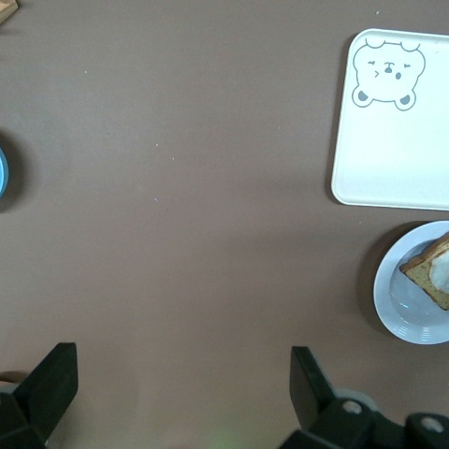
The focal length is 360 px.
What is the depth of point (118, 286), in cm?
60.9
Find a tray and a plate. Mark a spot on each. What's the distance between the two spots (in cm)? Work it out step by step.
Tray: at (420, 145), depth ≈ 58.7 cm
Plate: at (409, 313), depth ≈ 63.0 cm
Offset in the image plane ≈ 28.5 cm
Depth offset = 63.0 − 58.7 = 4.3 cm
Total distance = √(offset in the image plane² + depth offset²) = √(28.5² + 4.3²) = 28.8 cm
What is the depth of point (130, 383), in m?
0.646
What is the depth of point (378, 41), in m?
0.550
